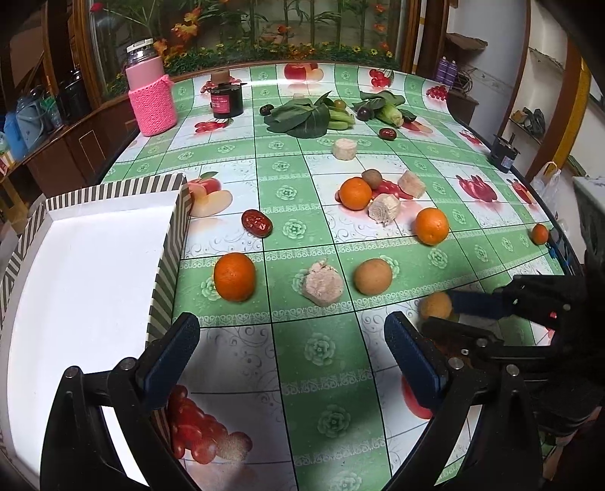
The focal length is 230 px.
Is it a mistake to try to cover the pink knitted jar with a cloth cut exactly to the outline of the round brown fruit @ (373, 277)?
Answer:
yes
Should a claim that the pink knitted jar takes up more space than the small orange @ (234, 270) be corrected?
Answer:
no
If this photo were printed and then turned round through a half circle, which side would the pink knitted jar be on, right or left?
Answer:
right
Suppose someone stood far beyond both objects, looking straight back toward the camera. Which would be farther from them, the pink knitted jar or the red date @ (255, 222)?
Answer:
the red date
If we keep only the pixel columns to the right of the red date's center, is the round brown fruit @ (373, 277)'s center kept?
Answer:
yes
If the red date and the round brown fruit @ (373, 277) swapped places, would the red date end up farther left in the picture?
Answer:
no
